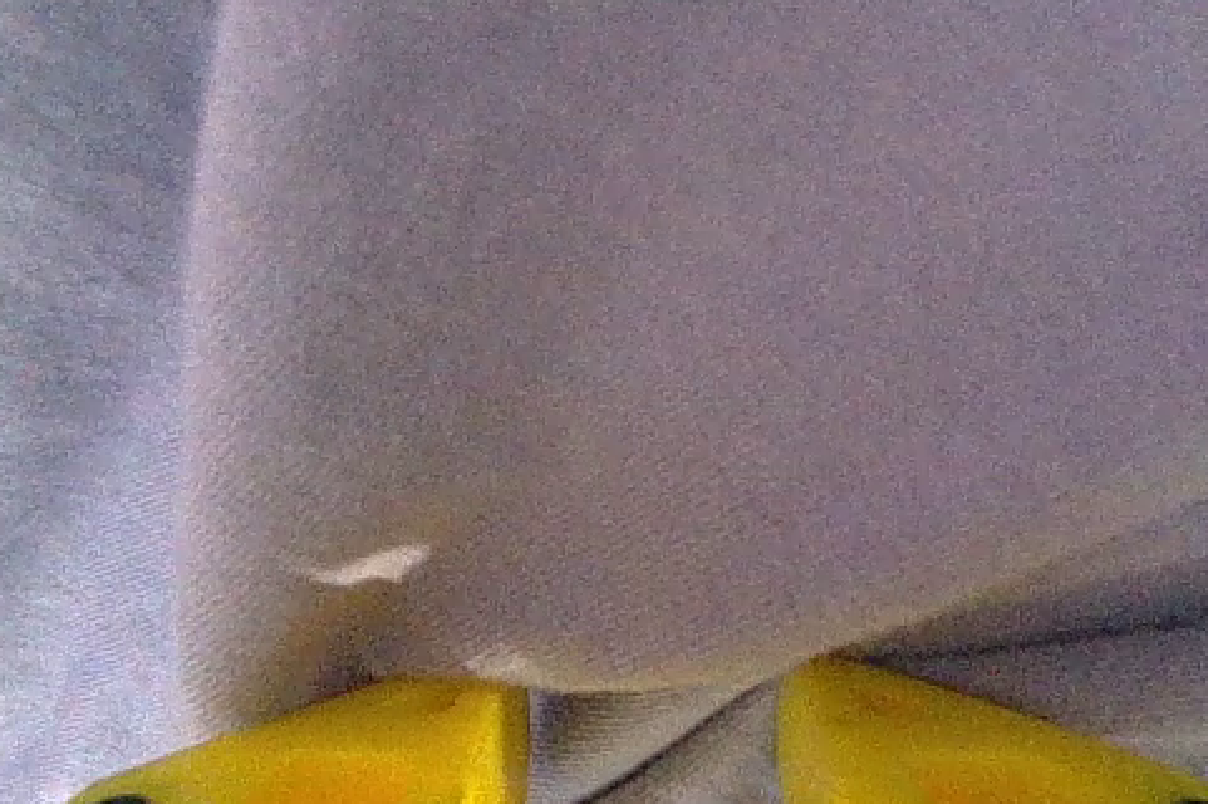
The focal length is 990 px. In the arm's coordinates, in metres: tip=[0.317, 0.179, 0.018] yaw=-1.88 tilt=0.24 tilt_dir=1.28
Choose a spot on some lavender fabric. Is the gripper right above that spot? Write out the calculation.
Lavender fabric: at (724, 182)
Going straight down, the gripper lands at: (662, 695)
Error right in the picture: about 0.004 m
Error up in the picture: about 0.050 m
Picture right, in the arm's axes = (cos(yaw), sin(yaw)) = (cos(-1.88), sin(-1.88)) = (-0.304, -0.953)
Picture up, in the arm's axes = (-sin(yaw), cos(yaw)) = (0.953, -0.304)
Move = error right * picture right + error up * picture up = 0.004 * (-0.304, -0.953) + 0.050 * (0.953, -0.304) = (0.046, -0.019) m
Target = tip + move = (0.317, 0.179) + (0.046, -0.019) = (0.363, 0.160) m
Length of the move = sqrt(0.046^2 + (-0.019)^2) = 0.050 m
Lined up (within 0.02 m)? 0.050 >= 0.02, so no
